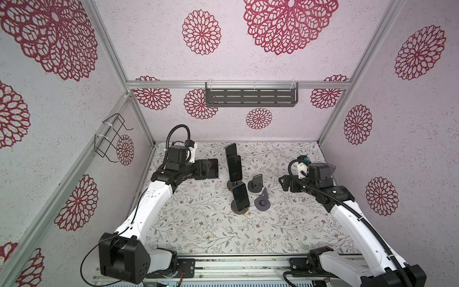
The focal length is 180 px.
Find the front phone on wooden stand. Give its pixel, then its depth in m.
(240, 194), 0.826 m
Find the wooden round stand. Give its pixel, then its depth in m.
(244, 210), 0.914 m
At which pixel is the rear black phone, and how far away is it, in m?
(231, 150), 1.005 m
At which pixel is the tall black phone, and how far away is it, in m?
(235, 169), 0.950 m
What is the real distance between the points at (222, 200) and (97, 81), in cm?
79.3
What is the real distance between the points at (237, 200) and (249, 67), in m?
0.66
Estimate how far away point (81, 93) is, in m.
0.68
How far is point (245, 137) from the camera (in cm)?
126.3
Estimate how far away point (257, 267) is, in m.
0.77
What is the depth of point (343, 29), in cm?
77.7
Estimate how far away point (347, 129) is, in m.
1.02
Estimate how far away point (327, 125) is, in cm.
116.2
